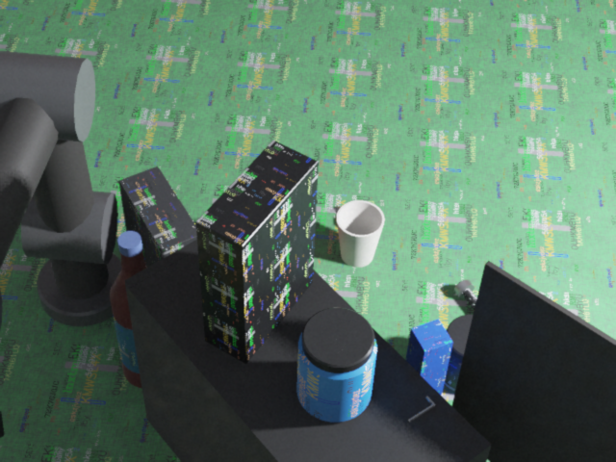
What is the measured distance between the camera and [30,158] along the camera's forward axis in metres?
1.374

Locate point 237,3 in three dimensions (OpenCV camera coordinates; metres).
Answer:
(-0.142, -0.457, 2.264)

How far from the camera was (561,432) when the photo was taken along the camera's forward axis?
1.358 metres

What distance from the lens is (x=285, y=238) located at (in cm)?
125.5

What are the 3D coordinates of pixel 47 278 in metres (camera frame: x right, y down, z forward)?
(-0.407, 0.074, 1.760)

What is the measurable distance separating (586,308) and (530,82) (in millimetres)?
530

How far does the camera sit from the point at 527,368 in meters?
1.326

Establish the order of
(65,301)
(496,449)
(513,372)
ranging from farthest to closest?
(65,301)
(496,449)
(513,372)

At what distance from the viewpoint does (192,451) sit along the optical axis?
152.5cm

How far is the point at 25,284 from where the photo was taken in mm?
1795

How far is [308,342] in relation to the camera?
1212 millimetres

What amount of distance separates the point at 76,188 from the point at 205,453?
0.404 metres

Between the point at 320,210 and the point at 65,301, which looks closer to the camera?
the point at 65,301

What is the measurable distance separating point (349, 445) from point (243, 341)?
0.551 ft

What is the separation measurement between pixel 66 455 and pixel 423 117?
0.894 metres

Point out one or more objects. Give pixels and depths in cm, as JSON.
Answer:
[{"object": "cup", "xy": [360, 224], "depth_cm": 183.7}]

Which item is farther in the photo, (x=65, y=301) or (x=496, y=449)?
(x=65, y=301)

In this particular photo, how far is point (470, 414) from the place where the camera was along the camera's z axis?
1.474 meters
